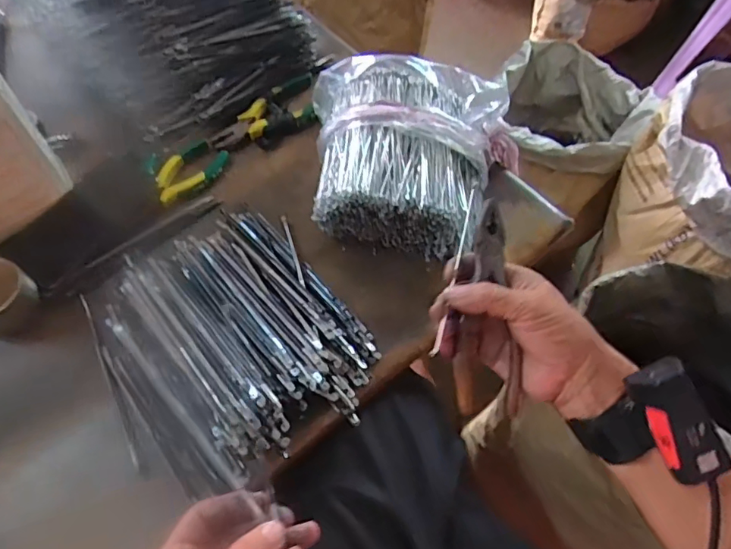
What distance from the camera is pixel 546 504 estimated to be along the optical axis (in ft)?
2.400

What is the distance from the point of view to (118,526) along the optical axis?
0.425 m

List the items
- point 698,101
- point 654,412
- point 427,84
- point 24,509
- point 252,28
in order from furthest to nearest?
point 698,101 → point 252,28 → point 427,84 → point 24,509 → point 654,412

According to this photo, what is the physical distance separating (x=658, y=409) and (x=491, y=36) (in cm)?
182.6

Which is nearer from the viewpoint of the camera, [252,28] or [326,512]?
[326,512]

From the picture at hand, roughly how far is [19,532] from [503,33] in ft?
6.303

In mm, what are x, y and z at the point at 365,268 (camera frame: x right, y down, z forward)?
(0, -7, 538)

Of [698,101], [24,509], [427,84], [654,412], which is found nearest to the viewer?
[654,412]

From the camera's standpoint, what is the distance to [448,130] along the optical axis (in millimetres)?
518

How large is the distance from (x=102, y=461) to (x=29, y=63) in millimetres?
565

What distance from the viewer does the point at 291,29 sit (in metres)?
0.664

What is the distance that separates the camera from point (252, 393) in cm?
41.9

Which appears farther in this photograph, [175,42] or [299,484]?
[175,42]

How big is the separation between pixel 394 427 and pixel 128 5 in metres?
0.533

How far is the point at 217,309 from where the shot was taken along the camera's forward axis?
1.533 ft

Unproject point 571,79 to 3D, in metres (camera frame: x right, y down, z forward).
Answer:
(0.426, -0.402, 1.065)

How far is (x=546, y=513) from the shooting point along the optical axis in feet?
2.450

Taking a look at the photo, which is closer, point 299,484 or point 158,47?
point 299,484

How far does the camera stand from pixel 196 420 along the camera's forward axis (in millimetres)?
434

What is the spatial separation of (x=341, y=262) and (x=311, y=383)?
6.10 inches

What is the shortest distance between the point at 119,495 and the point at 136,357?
11.6cm

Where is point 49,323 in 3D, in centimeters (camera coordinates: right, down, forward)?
(-30.8, 4.8, 50.2)

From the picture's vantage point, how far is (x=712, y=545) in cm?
32.0
